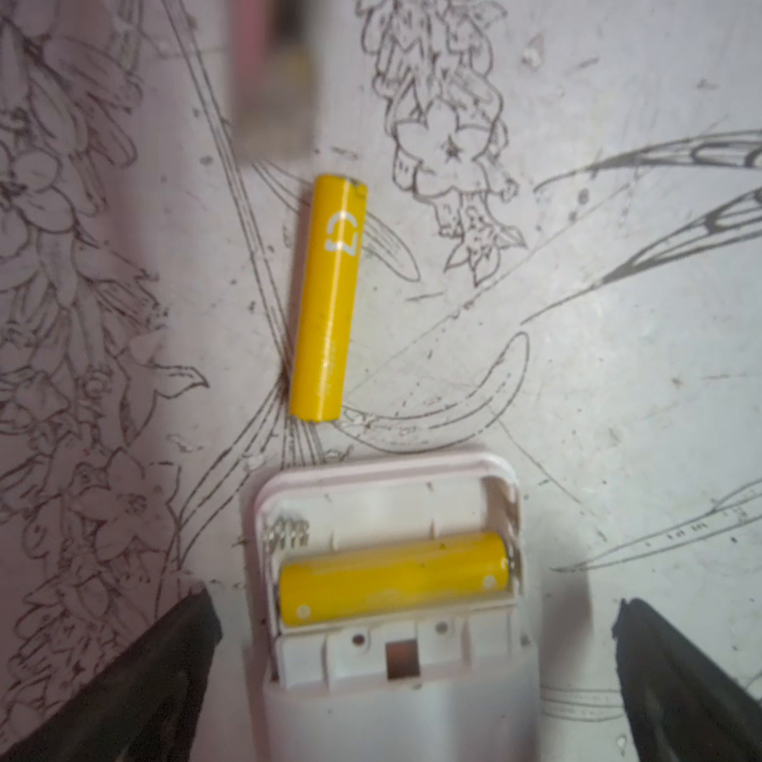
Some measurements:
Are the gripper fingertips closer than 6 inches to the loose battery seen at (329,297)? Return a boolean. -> True
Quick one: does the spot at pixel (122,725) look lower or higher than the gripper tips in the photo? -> Lower
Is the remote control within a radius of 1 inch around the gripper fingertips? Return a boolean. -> True
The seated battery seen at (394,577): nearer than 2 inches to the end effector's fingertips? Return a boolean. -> True
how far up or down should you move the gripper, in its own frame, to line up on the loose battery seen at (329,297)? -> Up 2.4 inches
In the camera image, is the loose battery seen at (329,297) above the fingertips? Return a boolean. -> True
